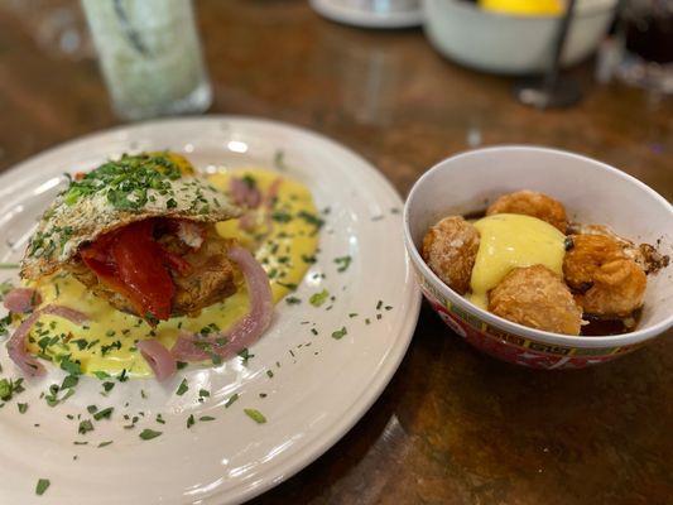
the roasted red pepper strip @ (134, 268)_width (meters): 0.035
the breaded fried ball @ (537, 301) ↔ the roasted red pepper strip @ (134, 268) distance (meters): 0.210
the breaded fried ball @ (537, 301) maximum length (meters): 0.042
